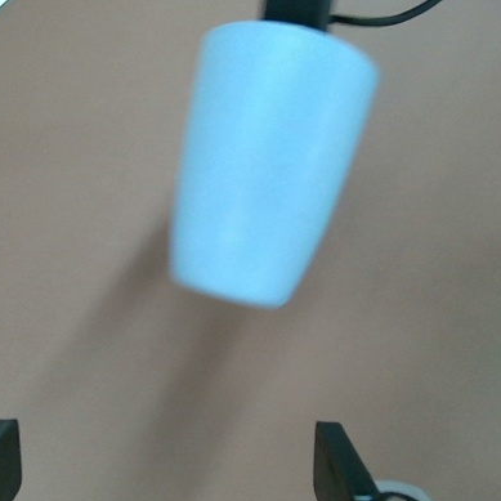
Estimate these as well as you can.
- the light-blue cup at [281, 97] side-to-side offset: Right: 5.2 centimetres
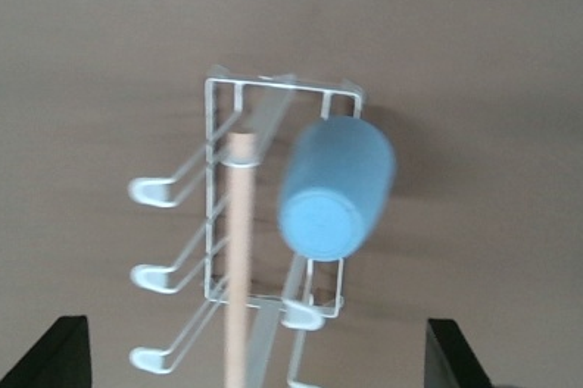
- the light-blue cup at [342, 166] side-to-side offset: Right: 4.2 centimetres
